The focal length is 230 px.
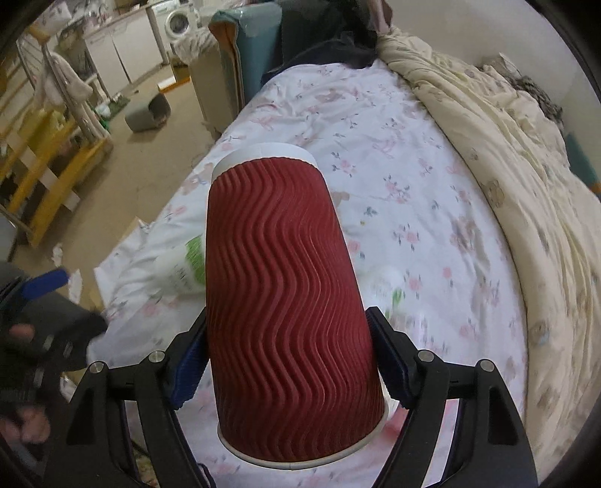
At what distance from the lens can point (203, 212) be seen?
0.30 m

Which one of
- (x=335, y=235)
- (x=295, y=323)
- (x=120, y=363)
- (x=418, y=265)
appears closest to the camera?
(x=295, y=323)

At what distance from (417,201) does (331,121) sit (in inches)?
8.53

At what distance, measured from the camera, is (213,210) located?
9.6cm

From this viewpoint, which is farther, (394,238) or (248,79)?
(248,79)

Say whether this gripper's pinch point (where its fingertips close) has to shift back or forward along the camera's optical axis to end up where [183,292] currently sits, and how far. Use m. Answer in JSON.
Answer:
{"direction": "forward", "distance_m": 0.111}

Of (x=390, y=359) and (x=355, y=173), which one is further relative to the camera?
(x=355, y=173)

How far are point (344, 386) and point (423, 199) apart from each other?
37.1 centimetres

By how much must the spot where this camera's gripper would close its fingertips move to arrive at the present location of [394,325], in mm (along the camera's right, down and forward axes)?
(113, 47, 98)

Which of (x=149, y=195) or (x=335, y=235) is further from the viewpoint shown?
(x=149, y=195)

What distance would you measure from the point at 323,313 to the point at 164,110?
1.54m

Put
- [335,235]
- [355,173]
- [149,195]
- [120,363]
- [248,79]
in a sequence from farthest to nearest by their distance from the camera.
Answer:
1. [149,195]
2. [248,79]
3. [355,173]
4. [120,363]
5. [335,235]

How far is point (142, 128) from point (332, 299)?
157.2 cm

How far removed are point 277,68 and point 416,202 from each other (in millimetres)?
431

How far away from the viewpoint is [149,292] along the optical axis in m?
0.25

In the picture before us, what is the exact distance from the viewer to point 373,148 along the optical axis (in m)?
0.38

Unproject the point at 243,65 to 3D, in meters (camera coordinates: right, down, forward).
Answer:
(-0.097, -0.377, 0.354)

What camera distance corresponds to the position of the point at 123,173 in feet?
3.18

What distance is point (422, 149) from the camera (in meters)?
0.39

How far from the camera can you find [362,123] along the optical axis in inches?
15.50

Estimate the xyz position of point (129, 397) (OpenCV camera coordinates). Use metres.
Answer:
(-0.060, 0.055, 0.057)

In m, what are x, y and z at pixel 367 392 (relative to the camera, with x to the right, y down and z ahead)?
(0.028, 0.052, 0.069)

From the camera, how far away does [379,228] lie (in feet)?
1.05

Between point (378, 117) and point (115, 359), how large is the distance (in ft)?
2.04

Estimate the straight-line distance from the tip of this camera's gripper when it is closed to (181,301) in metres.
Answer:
0.19

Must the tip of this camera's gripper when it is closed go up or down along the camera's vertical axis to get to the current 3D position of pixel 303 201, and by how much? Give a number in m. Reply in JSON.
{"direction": "up", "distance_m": 0.056}

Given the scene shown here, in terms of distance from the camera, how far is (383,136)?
1.276 feet
